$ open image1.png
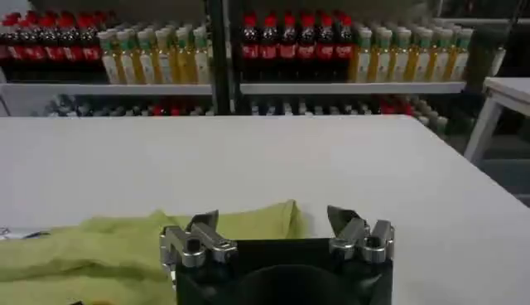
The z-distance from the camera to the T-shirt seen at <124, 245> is 297 millimeters.
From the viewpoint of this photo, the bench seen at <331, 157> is 464 millimeters away.
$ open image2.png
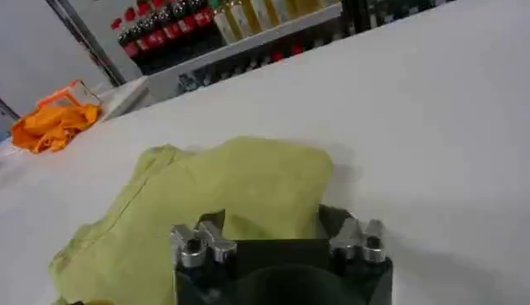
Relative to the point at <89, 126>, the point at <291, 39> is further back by 388 millimeters.
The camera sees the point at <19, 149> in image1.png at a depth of 490 millimeters.
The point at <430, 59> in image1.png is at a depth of 1045 millimeters.
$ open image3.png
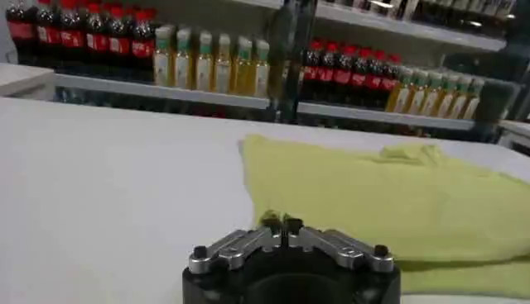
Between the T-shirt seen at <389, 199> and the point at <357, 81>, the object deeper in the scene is the point at <357, 81>.
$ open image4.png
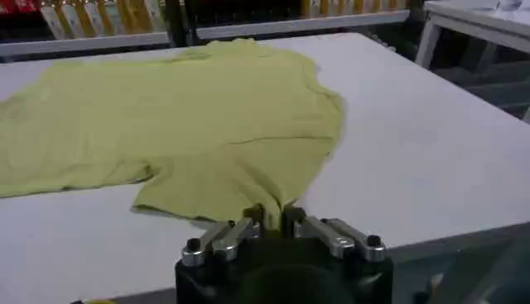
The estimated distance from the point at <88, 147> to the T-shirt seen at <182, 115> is 119 millimeters.
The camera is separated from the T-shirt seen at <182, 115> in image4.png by 377 millimeters.
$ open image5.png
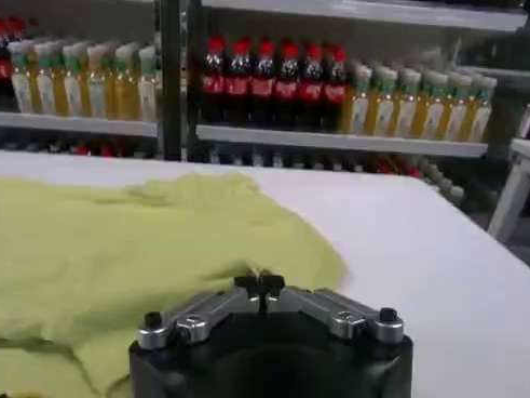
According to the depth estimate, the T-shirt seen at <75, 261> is 324 millimeters from the camera.
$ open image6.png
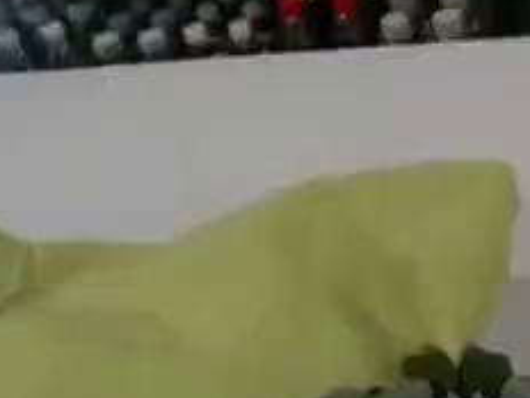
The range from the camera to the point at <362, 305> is 241 millimeters.
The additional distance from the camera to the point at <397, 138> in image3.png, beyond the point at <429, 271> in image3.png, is 387 millimeters.
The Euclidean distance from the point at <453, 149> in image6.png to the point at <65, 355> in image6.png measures 184 millimeters.
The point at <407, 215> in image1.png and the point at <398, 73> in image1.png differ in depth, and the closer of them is the point at <407, 215> in image1.png.
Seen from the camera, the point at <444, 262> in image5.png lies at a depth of 389 millimeters.
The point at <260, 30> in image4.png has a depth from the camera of 1108 millimeters.
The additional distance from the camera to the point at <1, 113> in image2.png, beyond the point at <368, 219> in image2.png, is 1708 millimeters.
